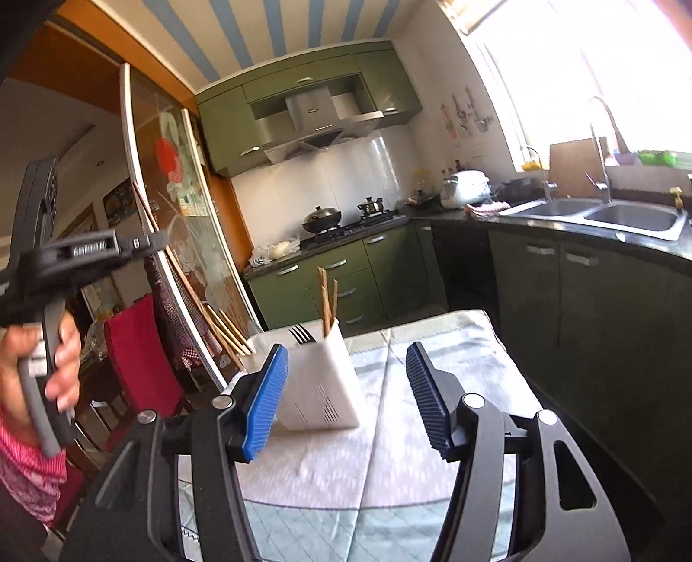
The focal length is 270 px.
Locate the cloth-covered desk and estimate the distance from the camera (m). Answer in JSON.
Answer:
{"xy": [467, 360], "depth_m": 0.400}

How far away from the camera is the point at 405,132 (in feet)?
7.215

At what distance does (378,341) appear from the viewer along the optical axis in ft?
1.847

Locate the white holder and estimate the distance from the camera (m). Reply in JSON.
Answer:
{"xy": [322, 385], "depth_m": 0.327}

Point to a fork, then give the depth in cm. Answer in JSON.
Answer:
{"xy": [299, 334], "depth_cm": 37.5}

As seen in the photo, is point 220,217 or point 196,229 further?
point 220,217

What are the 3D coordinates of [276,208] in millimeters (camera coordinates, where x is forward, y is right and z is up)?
(2246, -600, 683)

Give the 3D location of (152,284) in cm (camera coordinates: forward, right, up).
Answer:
(112.8, -99.9, 0.5)

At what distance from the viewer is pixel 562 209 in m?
0.843

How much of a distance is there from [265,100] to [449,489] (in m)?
2.361

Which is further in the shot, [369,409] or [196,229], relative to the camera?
[196,229]

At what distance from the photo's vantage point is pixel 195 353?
1320 millimetres

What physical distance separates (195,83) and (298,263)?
173.1 centimetres

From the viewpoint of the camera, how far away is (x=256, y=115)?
1888 mm

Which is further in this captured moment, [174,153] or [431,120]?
[431,120]

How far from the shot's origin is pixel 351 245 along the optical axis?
185.5cm

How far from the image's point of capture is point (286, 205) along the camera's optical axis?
225.0 cm

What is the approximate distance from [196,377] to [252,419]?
240.5 centimetres

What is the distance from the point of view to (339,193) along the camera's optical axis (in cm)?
227.2

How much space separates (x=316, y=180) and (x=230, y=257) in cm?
104.5
